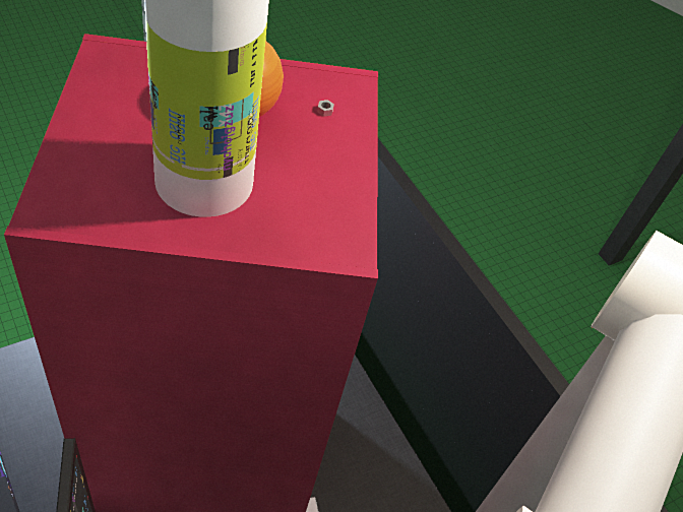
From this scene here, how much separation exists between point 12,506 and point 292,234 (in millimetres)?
610

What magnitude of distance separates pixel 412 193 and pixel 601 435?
60.4cm

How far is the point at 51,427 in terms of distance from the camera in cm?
107.7

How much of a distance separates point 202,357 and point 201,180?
180 mm

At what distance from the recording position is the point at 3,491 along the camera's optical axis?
0.947m

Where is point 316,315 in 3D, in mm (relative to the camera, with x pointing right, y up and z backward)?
(-19, -46, -602)

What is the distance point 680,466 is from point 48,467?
1.613 metres

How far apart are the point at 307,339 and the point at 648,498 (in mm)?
272

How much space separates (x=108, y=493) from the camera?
903mm

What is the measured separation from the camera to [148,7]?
0.457m

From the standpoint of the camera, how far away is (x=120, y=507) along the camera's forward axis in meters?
0.936

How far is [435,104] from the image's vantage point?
9.134 feet

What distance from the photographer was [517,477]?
0.727 m

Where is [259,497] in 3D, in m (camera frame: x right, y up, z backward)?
(-0.095, -0.279, -0.892)

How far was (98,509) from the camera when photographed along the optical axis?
3.101 ft

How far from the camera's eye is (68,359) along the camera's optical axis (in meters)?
0.667

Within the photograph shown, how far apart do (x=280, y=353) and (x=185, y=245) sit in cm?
14.1

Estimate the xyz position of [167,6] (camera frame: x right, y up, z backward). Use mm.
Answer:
(-100, 144, -442)
